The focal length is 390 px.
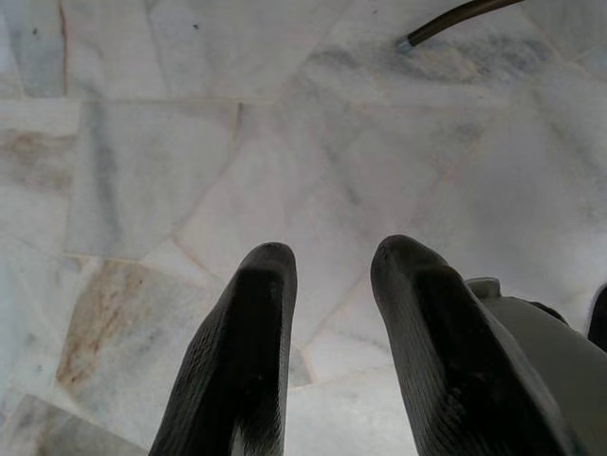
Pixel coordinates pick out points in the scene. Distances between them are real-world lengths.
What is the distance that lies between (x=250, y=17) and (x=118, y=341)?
68.7 cm

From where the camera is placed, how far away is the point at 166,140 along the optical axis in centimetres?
76.4

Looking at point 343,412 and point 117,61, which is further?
point 117,61

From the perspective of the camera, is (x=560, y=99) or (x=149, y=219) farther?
(x=149, y=219)

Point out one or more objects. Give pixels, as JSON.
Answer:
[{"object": "marble floor", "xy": [189, 143]}]

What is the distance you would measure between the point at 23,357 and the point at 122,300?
0.271 m

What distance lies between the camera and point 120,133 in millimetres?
793

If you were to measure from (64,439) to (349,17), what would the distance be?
991mm

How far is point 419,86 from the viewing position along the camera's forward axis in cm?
65.6

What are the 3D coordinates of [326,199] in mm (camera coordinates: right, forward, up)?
(34, 682, 50)

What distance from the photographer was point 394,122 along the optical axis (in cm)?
66.3

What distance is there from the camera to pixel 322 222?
0.681 m

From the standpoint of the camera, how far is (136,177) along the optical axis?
77.2cm

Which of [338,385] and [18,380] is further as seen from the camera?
[18,380]

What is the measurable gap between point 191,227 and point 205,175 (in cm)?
10.3

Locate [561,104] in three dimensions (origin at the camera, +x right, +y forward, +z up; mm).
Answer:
(402, 606, 196)

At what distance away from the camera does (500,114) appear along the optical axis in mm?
623

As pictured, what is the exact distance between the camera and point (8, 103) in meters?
0.850
